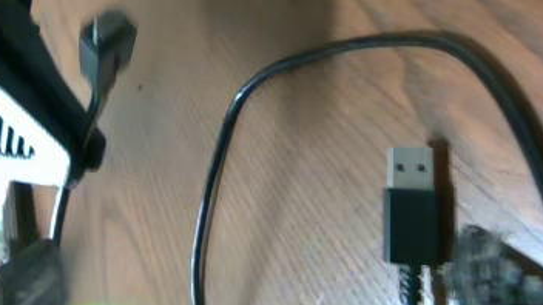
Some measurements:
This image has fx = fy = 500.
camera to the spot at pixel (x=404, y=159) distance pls about 0.146 m
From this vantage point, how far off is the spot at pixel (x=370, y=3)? about 0.171 m
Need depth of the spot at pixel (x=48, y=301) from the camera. about 0.085 m
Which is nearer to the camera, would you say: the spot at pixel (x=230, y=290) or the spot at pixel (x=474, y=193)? the spot at pixel (x=474, y=193)
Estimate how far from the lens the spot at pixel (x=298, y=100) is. about 0.199 m
